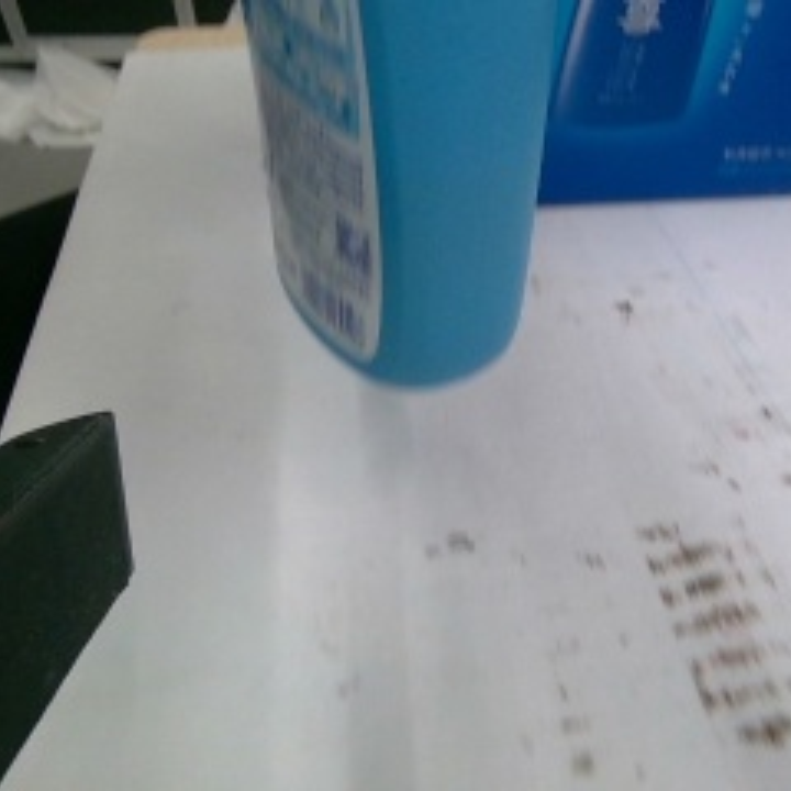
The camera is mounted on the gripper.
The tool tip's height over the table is 12.2 cm.
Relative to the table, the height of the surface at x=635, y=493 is 0.0 cm.
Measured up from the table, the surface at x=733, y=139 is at 3.6 cm.
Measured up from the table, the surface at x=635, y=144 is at 3.5 cm.
